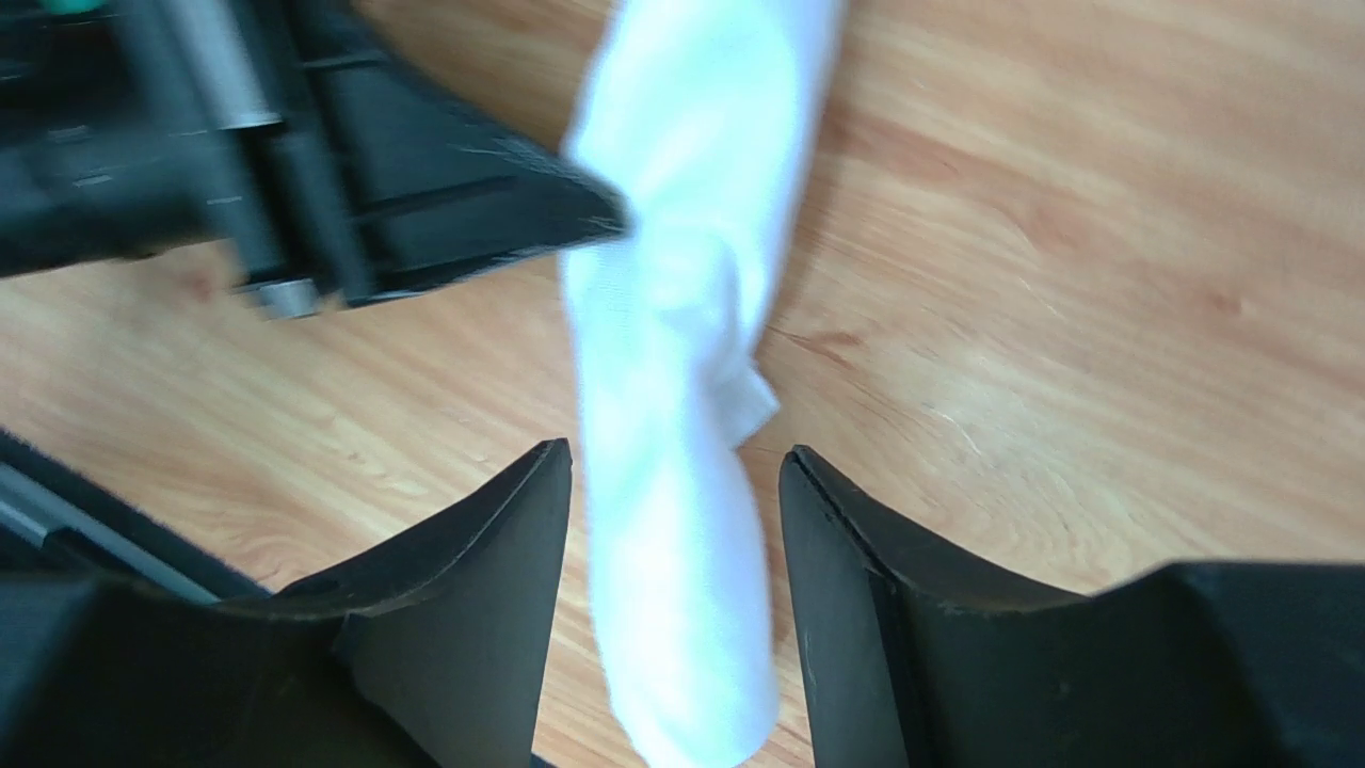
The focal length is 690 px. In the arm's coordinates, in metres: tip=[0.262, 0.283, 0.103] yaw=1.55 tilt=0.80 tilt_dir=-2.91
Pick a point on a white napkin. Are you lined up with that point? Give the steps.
White napkin: at (708, 78)
Spot straight below the gripper: (731, 409)
Gap right in the image ~ -0.004 m
Gap up in the image ~ 0.097 m
Image right, in the arm's axes = (cos(yaw), sin(yaw)) = (cos(1.55), sin(1.55)) = (0.021, 1.000)
Image up, in the arm's axes = (-sin(yaw), cos(yaw)) = (-1.000, 0.021)
Move = gap right * image right + gap up * image up = -0.004 * (0.021, 1.000) + 0.097 * (-1.000, 0.021) = (-0.097, -0.002) m
Goal = tip + move = (0.262, 0.283) + (-0.097, -0.002) = (0.165, 0.281) m
Distance to move = sqrt((-0.097)**2 + (-0.002)**2) = 0.097 m
Lined up (within 0.02 m)? 0.097 >= 0.02, so no
